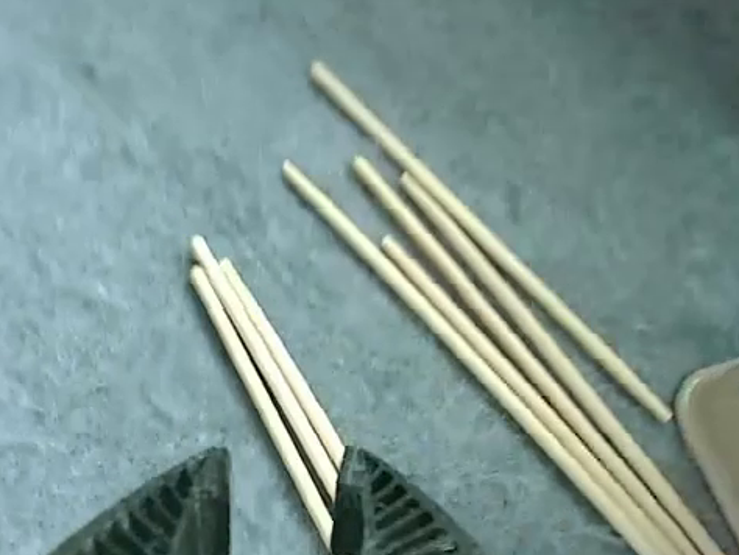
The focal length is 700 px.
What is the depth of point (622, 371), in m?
0.251
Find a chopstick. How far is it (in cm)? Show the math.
Pixel: (348, 103)
Endpoints: (312, 67), (668, 418)
Span in pixels = sqrt((668 - 312)^2 + (418 - 67)^2) = 500 px
True span ≈ 19.3 cm
Depth = focal length * true span / span in pixels = 700 * 19.3 / 500 = 27.0 cm
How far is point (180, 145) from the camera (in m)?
0.282
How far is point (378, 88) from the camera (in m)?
0.299
